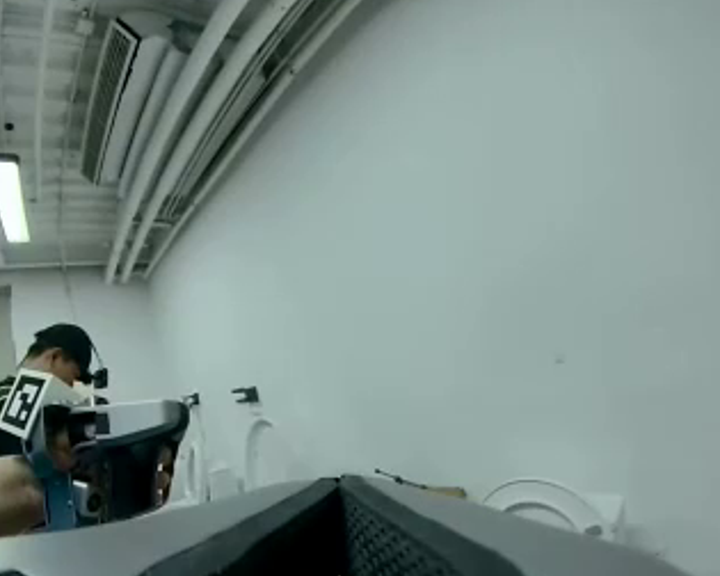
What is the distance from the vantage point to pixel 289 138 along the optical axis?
5.682 feet

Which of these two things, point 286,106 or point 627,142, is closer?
point 627,142

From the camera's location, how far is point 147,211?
2524mm

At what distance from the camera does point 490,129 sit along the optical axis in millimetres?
991

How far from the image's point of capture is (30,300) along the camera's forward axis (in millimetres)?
3065

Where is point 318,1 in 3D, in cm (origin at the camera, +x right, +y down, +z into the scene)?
(-17.7, -135.8, 136.8)

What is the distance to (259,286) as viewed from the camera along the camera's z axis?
198.8 centimetres

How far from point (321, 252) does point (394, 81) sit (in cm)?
78.9

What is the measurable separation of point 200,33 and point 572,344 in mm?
2078

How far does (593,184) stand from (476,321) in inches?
20.26

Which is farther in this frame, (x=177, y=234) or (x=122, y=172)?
(x=177, y=234)

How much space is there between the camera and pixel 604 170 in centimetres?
77.3

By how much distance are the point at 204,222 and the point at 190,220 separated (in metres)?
0.348

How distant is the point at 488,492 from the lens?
3.280 ft

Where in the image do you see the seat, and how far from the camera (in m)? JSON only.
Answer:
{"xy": [552, 510], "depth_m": 0.645}

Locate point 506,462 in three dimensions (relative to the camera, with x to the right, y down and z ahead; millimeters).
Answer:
(465, 543, 965)

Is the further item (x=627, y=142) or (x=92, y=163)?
(x=92, y=163)

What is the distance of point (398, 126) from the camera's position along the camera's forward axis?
123.8 centimetres
